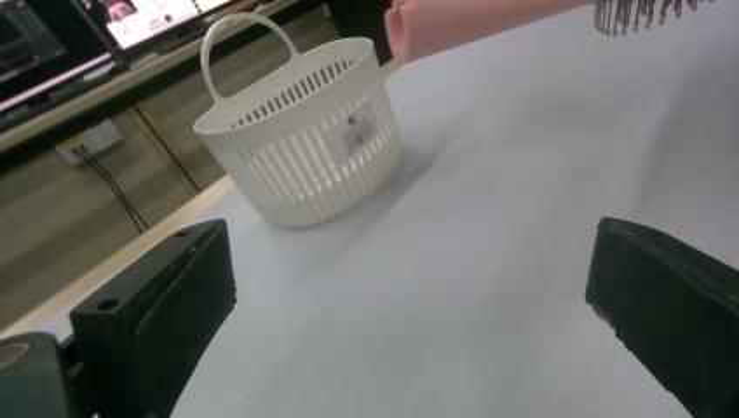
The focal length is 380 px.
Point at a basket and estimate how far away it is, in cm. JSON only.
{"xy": [298, 134], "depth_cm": 25.9}
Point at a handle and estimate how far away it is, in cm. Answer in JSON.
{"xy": [208, 39], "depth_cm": 29.8}
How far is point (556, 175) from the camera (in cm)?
25.8
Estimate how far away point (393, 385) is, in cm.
18.4
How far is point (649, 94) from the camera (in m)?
0.29
